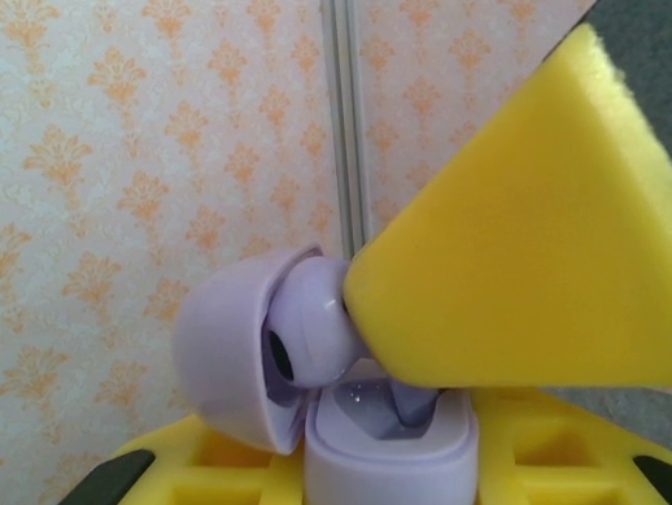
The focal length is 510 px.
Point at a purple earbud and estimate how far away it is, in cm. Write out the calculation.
Pixel: (306, 330)
Opposite edges: (299, 262), (328, 383)
Size in pixels = sqrt((328 - 299)**2 + (383 - 262)**2) = 124 px
Actual size ~ 1.5 cm
Depth = focal length * actual size / size in pixels = 510 * 1.5 / 124 = 6.2 cm
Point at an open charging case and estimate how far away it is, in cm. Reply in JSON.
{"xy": [228, 349], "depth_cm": 5.3}
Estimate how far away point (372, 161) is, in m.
0.812
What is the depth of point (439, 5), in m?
0.678
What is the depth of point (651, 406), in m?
0.596
